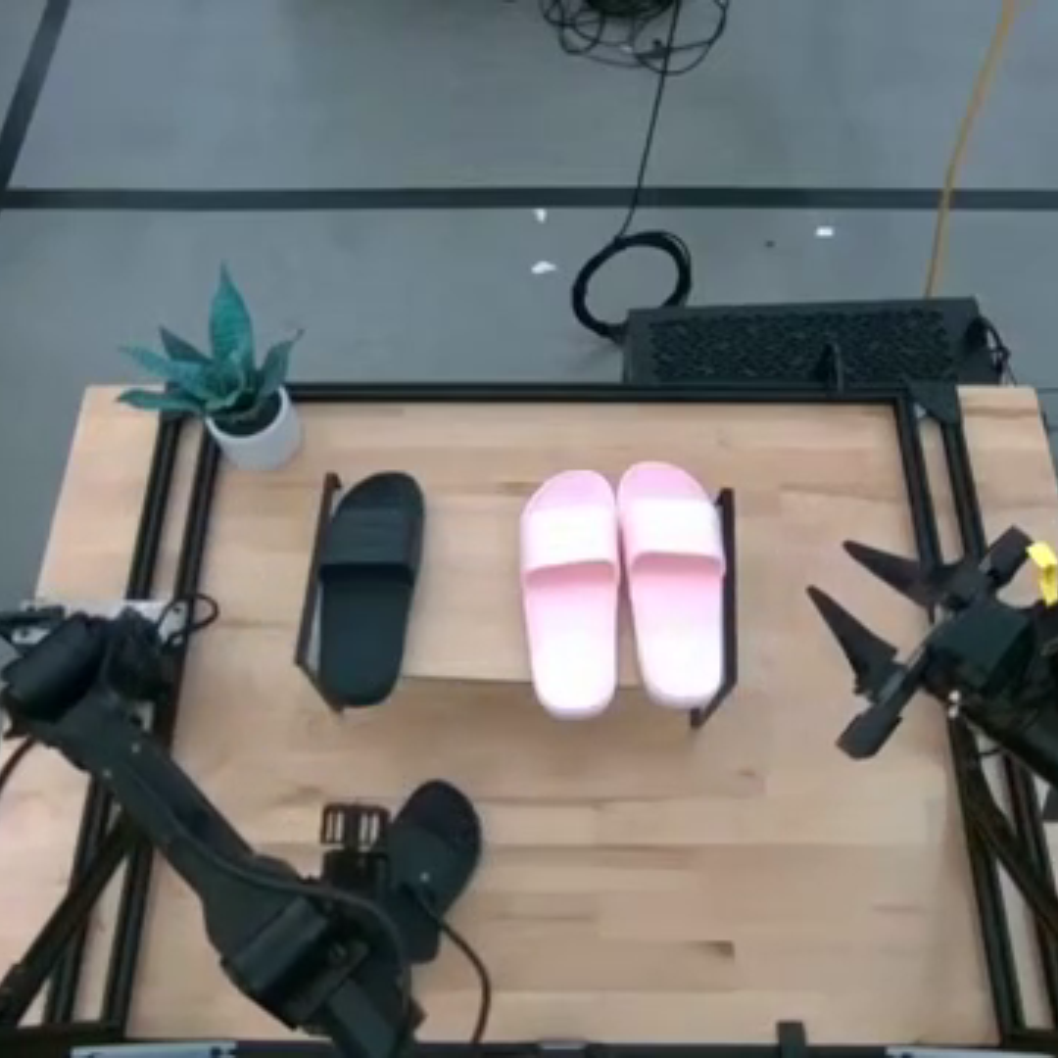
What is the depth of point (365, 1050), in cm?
61.3
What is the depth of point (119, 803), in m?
0.599
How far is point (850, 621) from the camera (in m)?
0.615
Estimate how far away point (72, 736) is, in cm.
60.3
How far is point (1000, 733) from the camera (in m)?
0.581
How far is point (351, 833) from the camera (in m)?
0.771
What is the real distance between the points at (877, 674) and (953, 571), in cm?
8.5
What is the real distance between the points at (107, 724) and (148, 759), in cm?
3.5
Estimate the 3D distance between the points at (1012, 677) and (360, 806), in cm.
50.5
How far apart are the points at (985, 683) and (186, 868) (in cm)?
50.0
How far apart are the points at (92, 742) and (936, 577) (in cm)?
55.7
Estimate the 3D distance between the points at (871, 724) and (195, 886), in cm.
43.7
